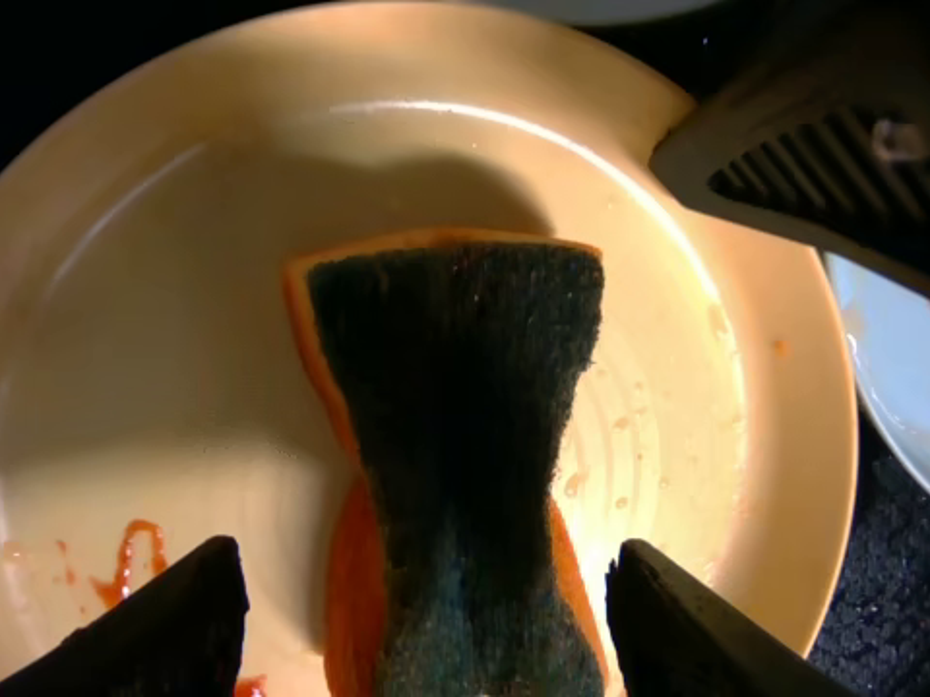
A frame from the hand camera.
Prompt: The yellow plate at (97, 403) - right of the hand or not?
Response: no

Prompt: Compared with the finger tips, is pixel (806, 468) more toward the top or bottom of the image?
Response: Pixel (806, 468) is nearer the top of the image than the finger tips.

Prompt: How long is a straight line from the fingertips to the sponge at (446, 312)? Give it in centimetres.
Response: 4.0 cm, roughly.

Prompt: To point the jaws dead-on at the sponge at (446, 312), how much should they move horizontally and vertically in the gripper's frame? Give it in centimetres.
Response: The gripper should go 0.4 cm right and 3.5 cm up.

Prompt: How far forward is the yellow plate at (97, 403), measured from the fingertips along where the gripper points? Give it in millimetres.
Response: Around 30 mm to go.

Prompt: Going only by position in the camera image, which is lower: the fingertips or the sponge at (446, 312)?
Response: The fingertips are lower in the camera image.

